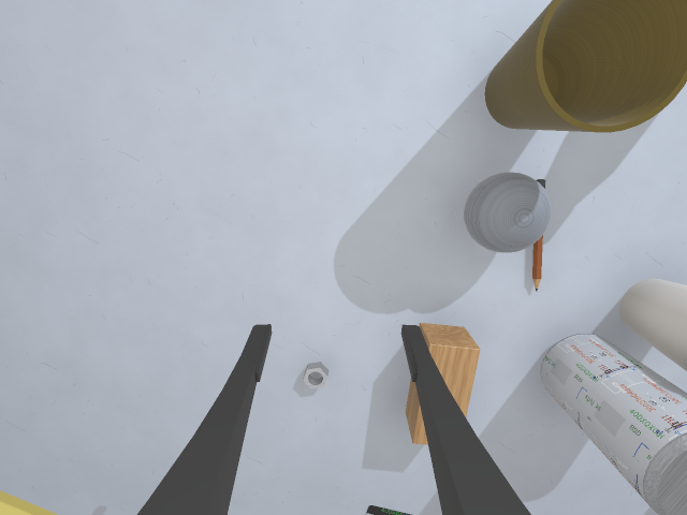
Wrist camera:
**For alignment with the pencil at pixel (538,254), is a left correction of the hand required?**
No

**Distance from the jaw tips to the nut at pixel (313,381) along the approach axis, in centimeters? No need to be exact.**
12

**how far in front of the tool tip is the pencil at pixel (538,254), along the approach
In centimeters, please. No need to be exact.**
15

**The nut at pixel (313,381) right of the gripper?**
No

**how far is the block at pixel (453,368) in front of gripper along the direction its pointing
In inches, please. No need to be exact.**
4

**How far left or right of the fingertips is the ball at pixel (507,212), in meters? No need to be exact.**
right by 0.11

